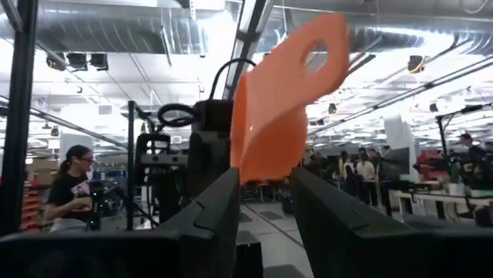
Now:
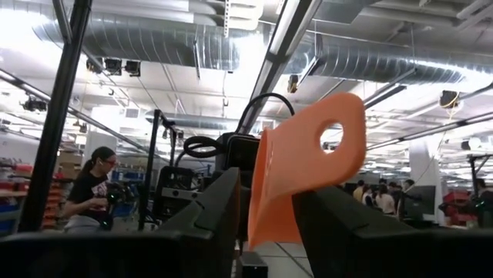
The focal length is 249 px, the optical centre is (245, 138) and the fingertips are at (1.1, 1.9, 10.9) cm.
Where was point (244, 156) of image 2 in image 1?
[220, 119]
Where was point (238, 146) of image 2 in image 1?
[213, 108]
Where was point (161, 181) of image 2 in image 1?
[138, 151]
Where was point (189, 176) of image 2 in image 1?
[167, 141]
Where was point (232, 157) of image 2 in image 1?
[208, 120]
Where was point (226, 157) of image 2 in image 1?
[202, 119]
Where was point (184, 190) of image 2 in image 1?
[164, 155]
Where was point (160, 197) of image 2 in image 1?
[140, 165]
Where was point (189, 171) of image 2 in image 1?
[167, 137]
